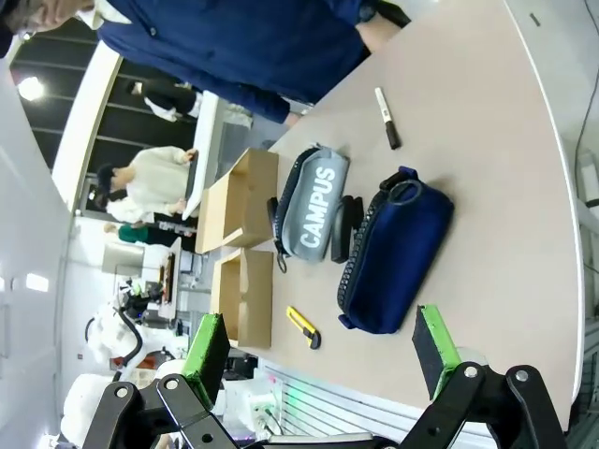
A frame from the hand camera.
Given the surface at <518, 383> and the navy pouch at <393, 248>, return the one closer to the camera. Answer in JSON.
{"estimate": "surface at <518, 383>"}

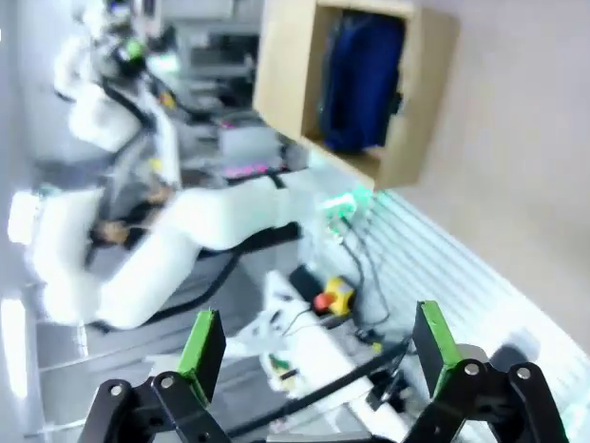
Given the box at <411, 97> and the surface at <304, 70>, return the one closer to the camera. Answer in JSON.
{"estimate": "box at <411, 97>"}

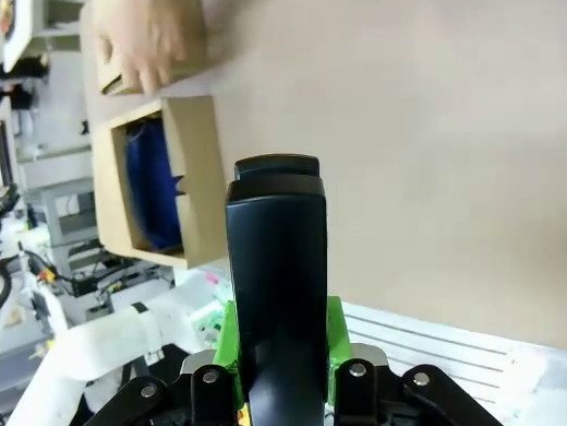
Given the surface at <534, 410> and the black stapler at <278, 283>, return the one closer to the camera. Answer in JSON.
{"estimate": "black stapler at <278, 283>"}

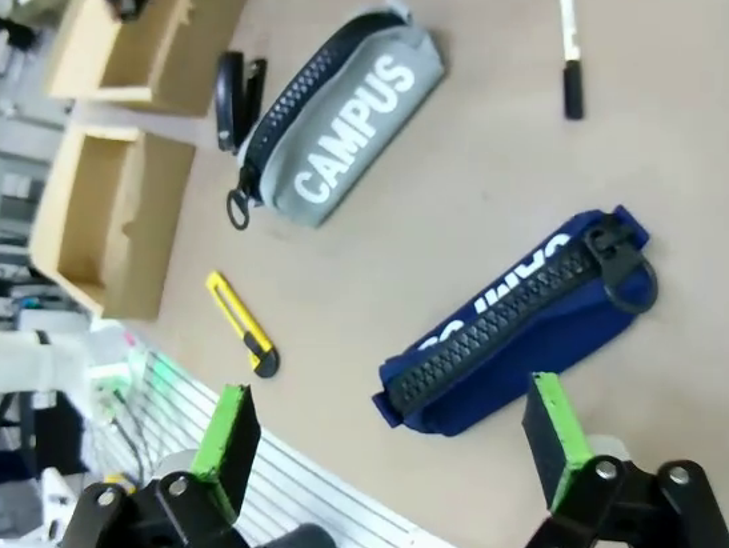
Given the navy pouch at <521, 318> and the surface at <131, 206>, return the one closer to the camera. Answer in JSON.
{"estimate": "navy pouch at <521, 318>"}

